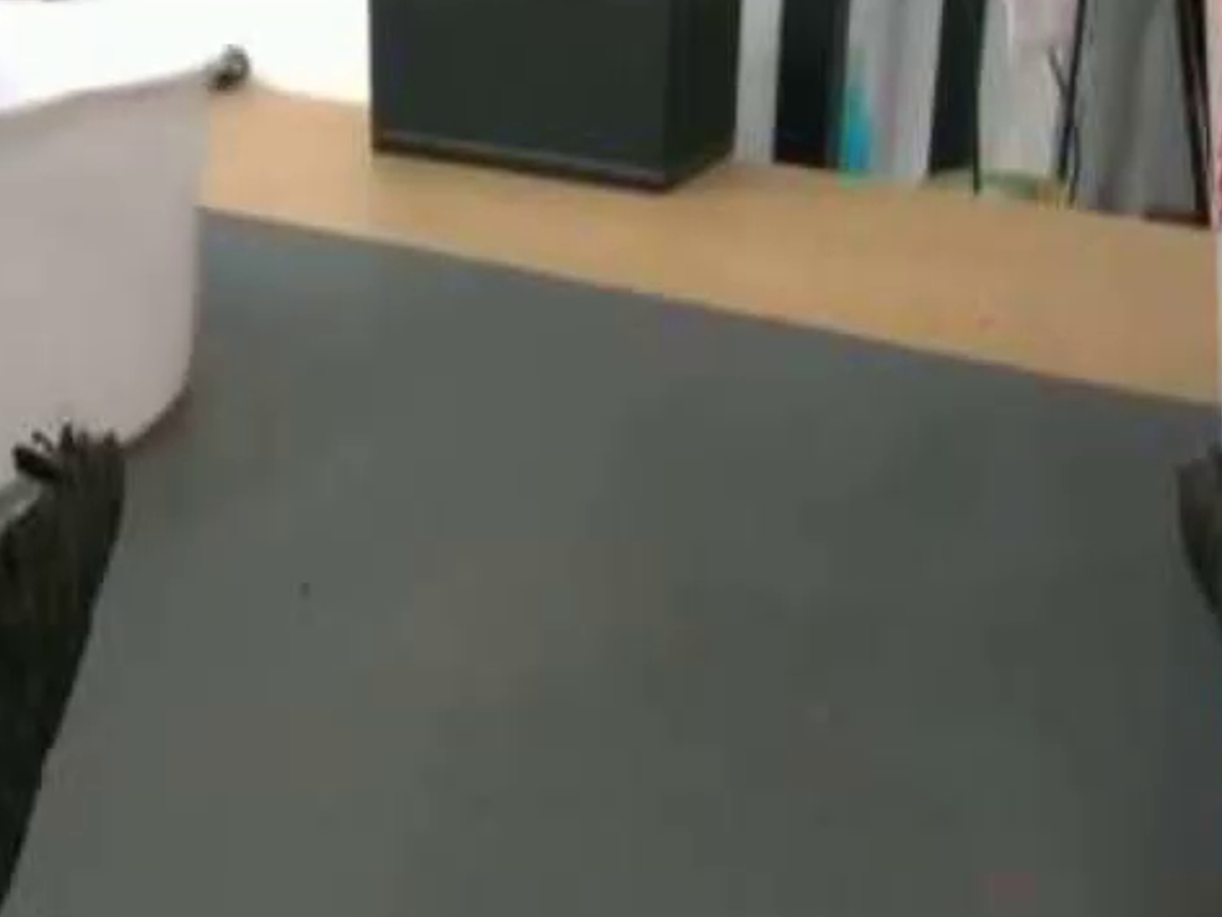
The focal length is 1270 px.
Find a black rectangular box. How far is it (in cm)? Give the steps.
Pixel: (526, 55)
Opposite edges: (370, 50), (735, 71)
Size in the image = sqrt((735 - 370)^2 + (71 - 50)^2) = 366 px
Actual size ≈ 22.6 cm
Depth = focal length * actual size / size in the image = 1270 * 22.6 / 366 = 78.4 cm
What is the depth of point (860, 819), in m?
0.283
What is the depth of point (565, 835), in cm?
27.9
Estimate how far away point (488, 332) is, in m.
0.529
